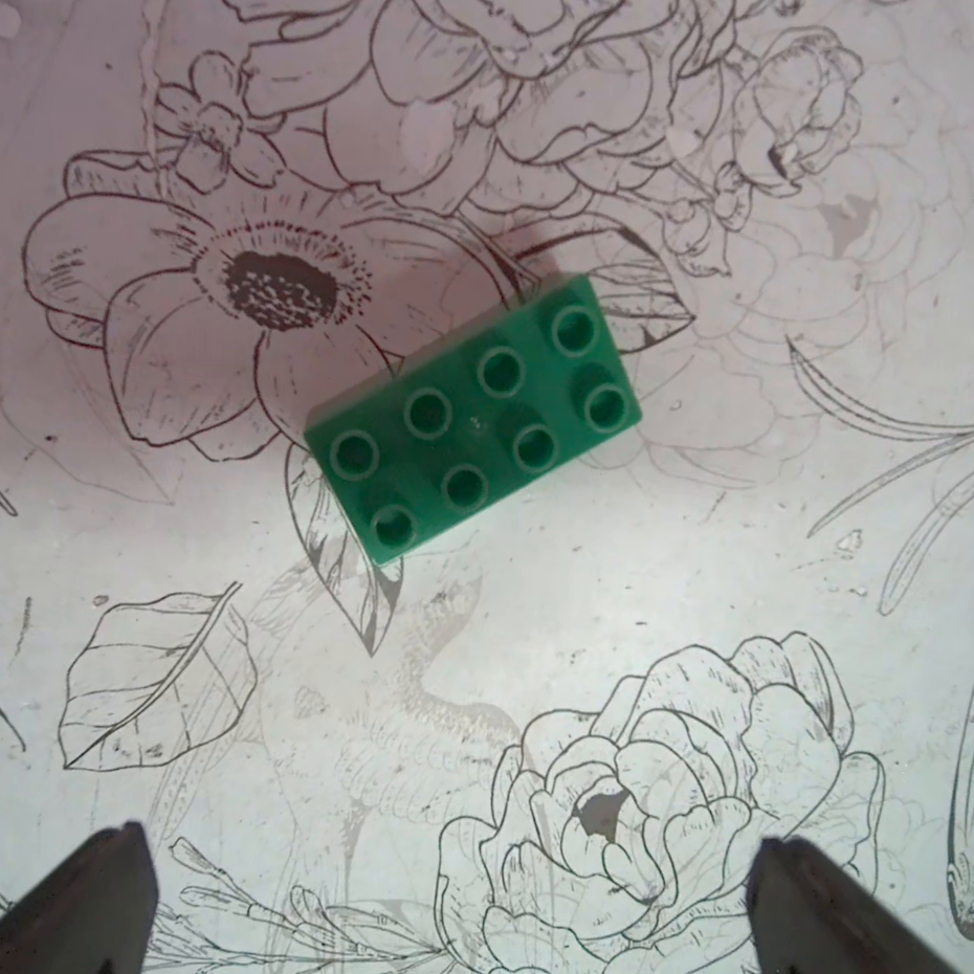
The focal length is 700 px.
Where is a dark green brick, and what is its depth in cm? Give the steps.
Location: (470, 415)
Opposite edges: (334, 497), (615, 345)
Size in pixels = √((615 − 334)² + (497 − 345)²) = 319 px
True size ≈ 6.3 cm
Distance from the camera = focal length × true size ÷ size in pixels = 700 × 6.3 ÷ 319 = 13.8 cm
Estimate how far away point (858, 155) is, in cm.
15.8
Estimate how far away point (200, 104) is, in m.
0.138
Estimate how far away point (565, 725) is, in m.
0.186
